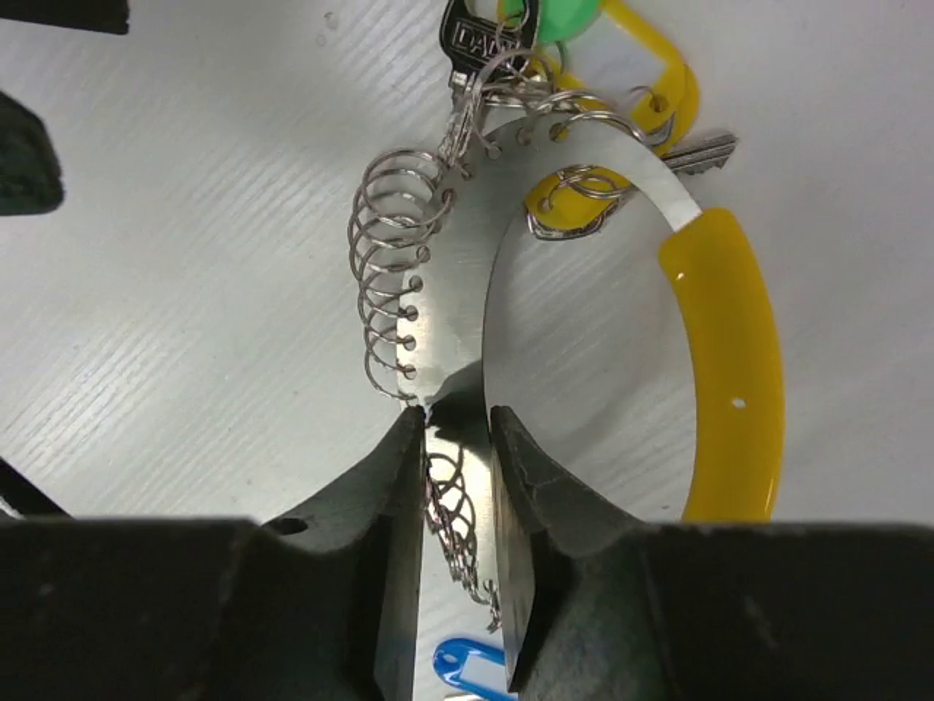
Prompt: How far away along the pointing direction is the green tag from the gripper fingertips in centimetres?
Response: The green tag is 6.1 cm ahead.

Prompt: left or right for the green tag
Response: Right, that's it.

